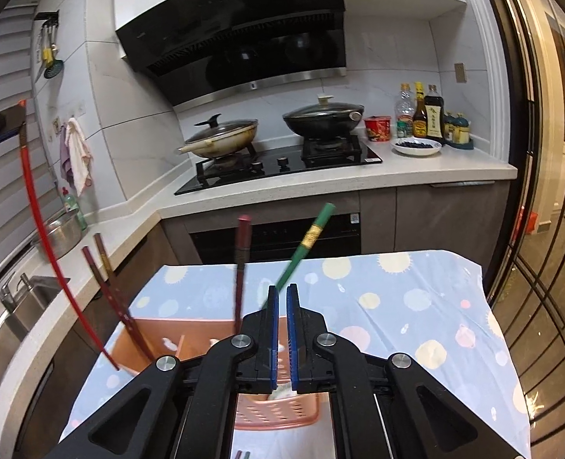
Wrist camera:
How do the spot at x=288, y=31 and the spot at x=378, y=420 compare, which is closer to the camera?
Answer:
The spot at x=378, y=420.
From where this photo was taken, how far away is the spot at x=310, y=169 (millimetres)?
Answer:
761 mm.
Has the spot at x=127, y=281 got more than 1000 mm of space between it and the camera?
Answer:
No.
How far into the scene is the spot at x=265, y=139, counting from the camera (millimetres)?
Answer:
1190 mm.
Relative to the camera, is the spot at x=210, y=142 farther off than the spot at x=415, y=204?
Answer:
Yes.
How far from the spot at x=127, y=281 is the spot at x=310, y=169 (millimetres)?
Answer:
672 mm.
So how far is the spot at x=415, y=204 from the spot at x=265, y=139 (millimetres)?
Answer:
818 mm.
